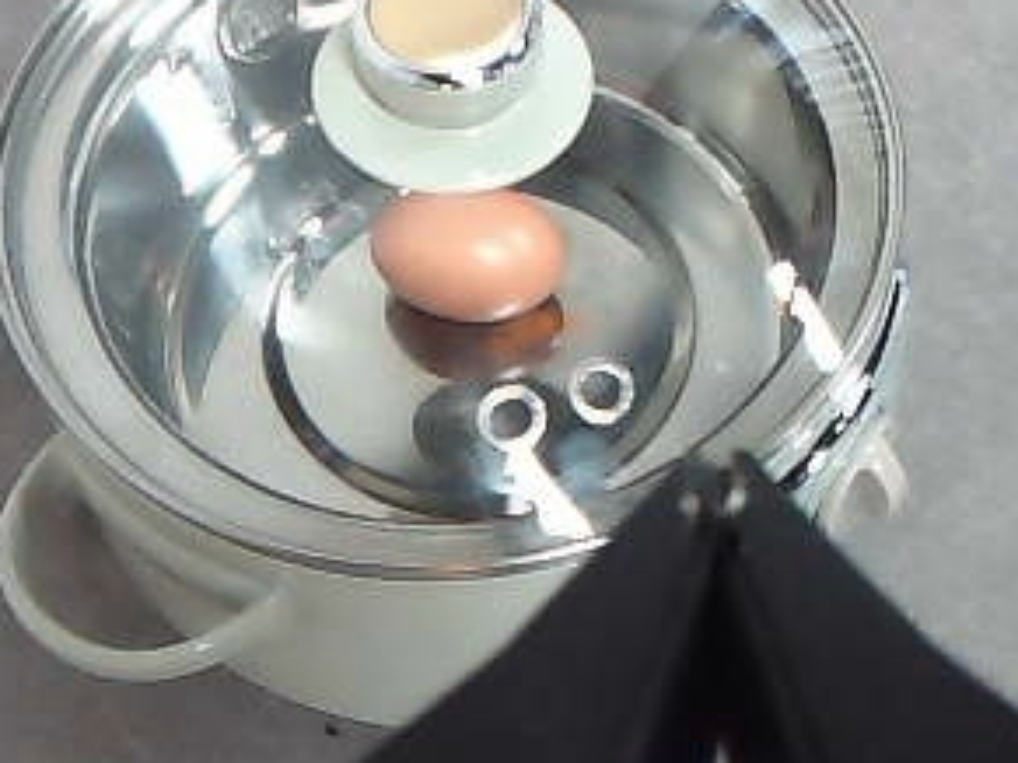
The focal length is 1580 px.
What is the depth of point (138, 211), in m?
0.454
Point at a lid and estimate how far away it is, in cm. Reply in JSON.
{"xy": [453, 15], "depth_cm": 38.3}
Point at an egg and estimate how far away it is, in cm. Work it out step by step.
Location: (460, 253)
Edges: (372, 255), (564, 255)
Span in pixels = 564 - 372 = 192 px
Real span ~ 5.6 cm
Depth = focal length * real span / span in pixels = 1580 * 5.6 / 192 = 46.1 cm
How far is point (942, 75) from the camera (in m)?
0.631
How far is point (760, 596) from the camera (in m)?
0.102
